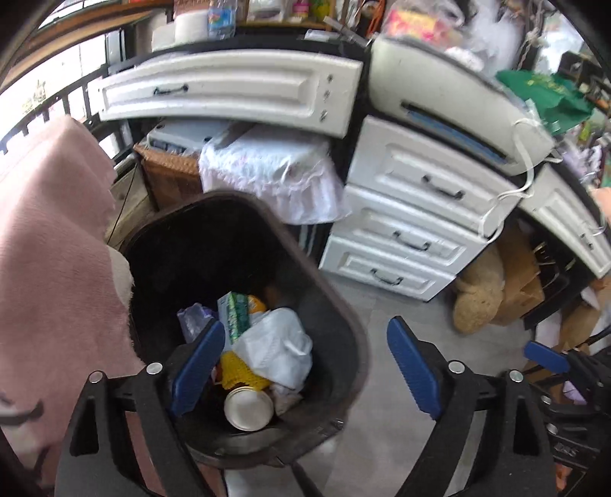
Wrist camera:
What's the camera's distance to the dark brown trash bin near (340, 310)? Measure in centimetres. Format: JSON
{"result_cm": 21.7}
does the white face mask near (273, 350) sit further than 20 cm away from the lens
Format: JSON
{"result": true}
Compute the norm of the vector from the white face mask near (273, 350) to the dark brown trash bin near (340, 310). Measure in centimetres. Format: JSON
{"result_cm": 11.4}
